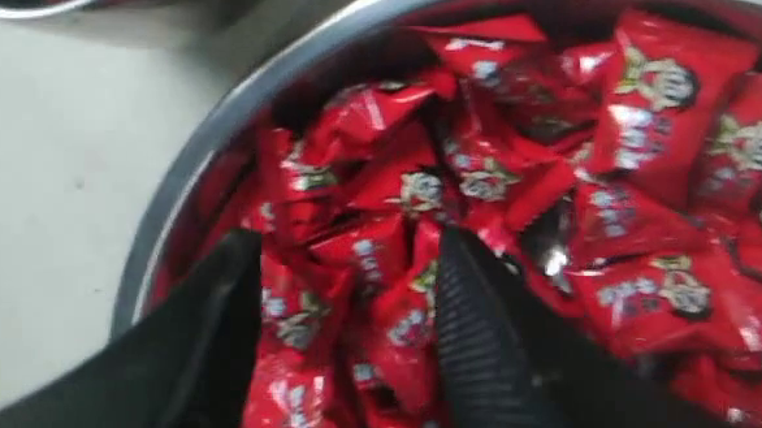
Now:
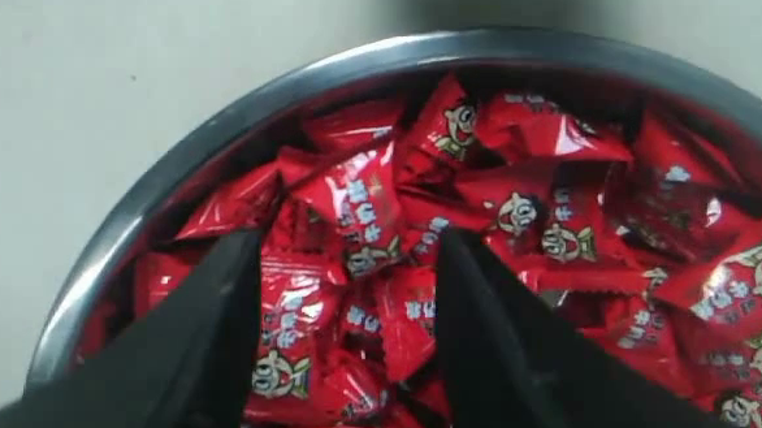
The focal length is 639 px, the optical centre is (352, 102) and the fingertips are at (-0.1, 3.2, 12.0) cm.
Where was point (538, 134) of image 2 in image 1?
[356, 123]
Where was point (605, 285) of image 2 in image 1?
[550, 193]
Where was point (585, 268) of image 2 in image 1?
[525, 190]
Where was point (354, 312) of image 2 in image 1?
[358, 370]
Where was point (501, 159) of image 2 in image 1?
[359, 159]
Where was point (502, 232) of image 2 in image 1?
[424, 213]
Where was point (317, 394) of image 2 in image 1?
out of view
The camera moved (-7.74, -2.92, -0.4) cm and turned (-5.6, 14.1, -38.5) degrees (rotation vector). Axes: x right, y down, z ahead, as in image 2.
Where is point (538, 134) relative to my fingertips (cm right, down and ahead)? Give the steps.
Same point in image 1: (356, 123)
Lens distortion: small
Without the rotation = (356, 123) rotated by (5.6, -14.1, 38.5) degrees = (214, 10)
Disparity in x = 214 - 538 = -324 px
Pixels from centre = 214 - 352 = -138 px
Depth = (focal length * move right - pixels from centre * move ahead) / disparity = (639 * (-7.74) - (-138) * (-0.4)) / (-324) = (-4945.86 - 55.2) / (-324) = -5001.06 / (-324) = 15.4 cm
Right of the camera = (x - centre x) * depth / focal length = (538 - 352) * 15.4 / 639 = 4.5 cm
Down from the camera = (y - centre y) * depth / focal length = (134 - 102) * 15.4 / 639 = 0.8 cm
From the fingertips = (right, down, depth) - fingertips = (4.5, 0.8, 15.4) - (-0.1, 3.2, 12.0) = (4.6, -2.4, 3.4) cm
If I closed now, would that point be between the fingertips? no
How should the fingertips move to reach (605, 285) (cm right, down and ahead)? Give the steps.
Same point in image 1: (550, 193)
Lens distortion: small
Without the rotation = (550, 193) rotated by (5.6, -14.1, 38.5) degrees = (322, 181)
Disparity in x = 322 - 605 = -283 px
Pixels from centre = 322 - 352 = -30 px
Depth = (focal length * move right - pixels from centre * move ahead) / disparity = (639 * (-7.74) - (-30) * (-0.4)) / (-283) = (-4945.86 - 12) / (-283) = -4957.86 / (-283) = 17.5 cm
Right of the camera = (x - centre x) * depth / focal length = (605 - 352) * 17.5 / 639 = 6.9 cm
Down from the camera = (y - centre y) * depth / focal length = (285 - 102) * 17.5 / 639 = 5.0 cm
From the fingertips = (right, down, depth) - fingertips = (6.9, 5.0, 17.5) - (-0.1, 3.2, 12.0) = (7.0, 1.8, 5.5) cm
If I closed now, would that point be between the fingertips? no
